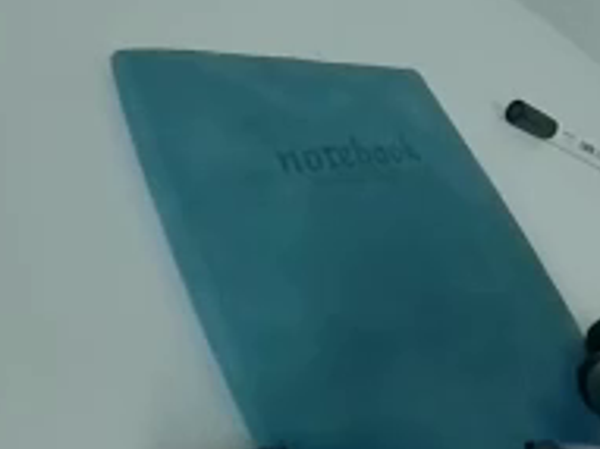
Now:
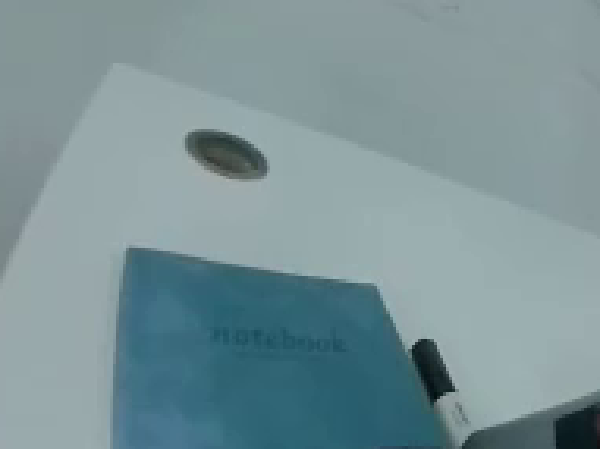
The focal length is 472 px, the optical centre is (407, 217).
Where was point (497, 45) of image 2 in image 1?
out of view
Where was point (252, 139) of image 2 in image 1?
out of view
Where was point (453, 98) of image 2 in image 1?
out of view
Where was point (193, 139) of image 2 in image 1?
out of view
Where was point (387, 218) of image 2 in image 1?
out of view
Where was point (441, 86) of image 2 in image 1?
out of view
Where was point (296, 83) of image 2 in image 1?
out of view
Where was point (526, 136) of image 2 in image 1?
out of view
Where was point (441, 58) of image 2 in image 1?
out of view
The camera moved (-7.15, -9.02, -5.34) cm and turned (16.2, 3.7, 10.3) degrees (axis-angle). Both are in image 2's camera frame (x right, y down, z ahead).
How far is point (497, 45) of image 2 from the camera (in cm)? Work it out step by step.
In image 1: out of view, so can't triangulate
Depth ~ 72.0 cm
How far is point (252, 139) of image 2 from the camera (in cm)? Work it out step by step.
In image 1: out of view, so can't triangulate
Depth ~ 39.7 cm
